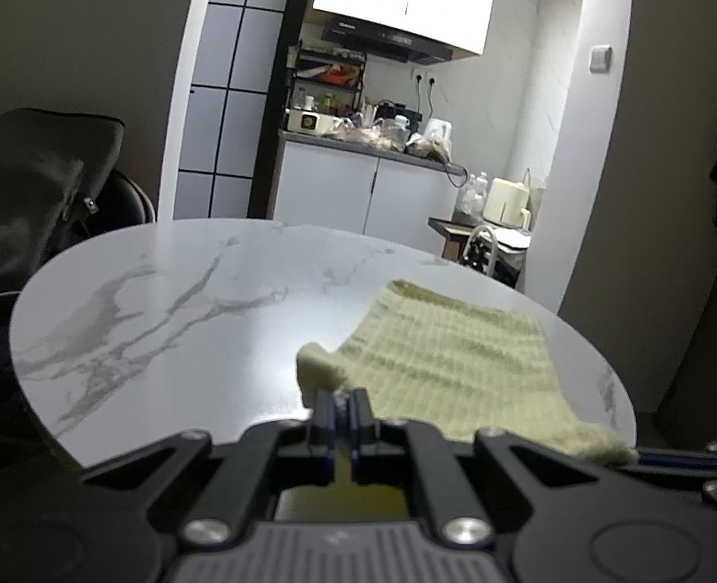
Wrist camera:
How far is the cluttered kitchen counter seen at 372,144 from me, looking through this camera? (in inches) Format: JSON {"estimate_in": 85.1}
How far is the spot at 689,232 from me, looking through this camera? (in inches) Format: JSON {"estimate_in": 50.3}
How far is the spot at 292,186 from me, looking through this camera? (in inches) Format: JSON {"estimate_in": 84.0}
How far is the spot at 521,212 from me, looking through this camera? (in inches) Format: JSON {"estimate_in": 90.3}
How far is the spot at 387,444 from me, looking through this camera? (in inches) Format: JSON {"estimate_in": 4.2}
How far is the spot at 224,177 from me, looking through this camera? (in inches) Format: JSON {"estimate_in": 100.8}
